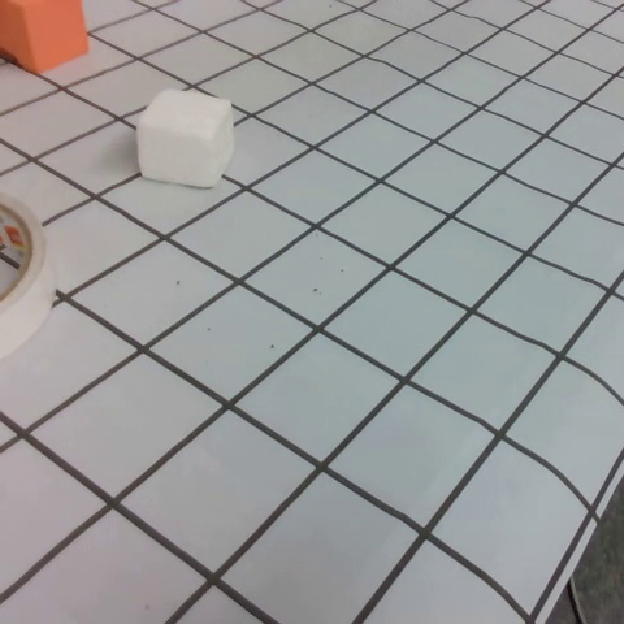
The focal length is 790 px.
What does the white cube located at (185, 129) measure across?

4.5 cm.

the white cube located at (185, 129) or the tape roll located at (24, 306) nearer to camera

The tape roll.

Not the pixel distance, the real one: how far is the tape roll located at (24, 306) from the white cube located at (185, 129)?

11.1 cm.

